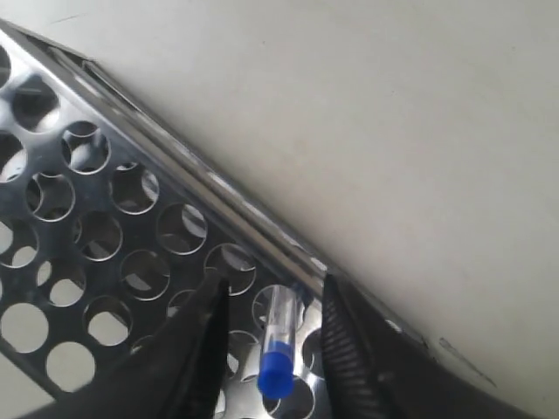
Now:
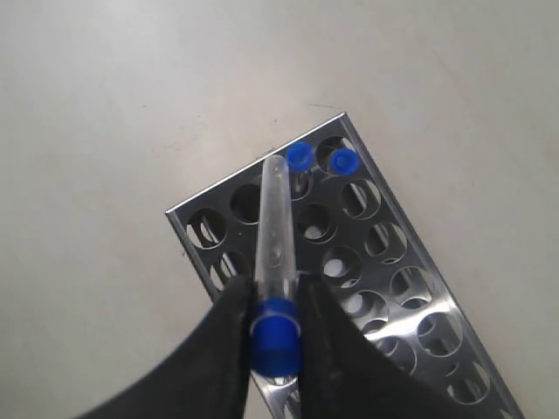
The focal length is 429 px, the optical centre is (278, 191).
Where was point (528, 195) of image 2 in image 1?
[327, 31]
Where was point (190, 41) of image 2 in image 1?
out of view
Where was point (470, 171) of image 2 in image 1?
[253, 30]
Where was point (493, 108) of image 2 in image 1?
out of view
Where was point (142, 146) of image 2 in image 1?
out of view
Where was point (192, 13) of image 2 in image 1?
out of view
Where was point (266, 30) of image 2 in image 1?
out of view
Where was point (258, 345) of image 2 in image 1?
on the gripper
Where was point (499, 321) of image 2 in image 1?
[341, 185]
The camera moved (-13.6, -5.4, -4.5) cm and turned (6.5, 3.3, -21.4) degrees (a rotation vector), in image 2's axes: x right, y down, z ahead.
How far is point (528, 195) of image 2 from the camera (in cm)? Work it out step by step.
Same point in image 1: (327, 31)
Lens distortion: small
Without the rotation = (327, 31) rotated by (-6.5, -3.3, 21.4) degrees = (345, 107)
Shift in x = 345 - 528 = -183 px
Pixels from centre = 345 - 278 = 67 px
Depth = (focal length * move right - pixels from centre * move ahead) / shift = (429 * (-13.6) - 67 * (-4.5)) / (-183) = (-5834.4 - (-301.5)) / (-183) = -5532.9 / (-183) = 30.2 cm
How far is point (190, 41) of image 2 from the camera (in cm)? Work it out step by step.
Same point in image 1: out of view, so can't triangulate
Depth by eye: about 32.0 cm
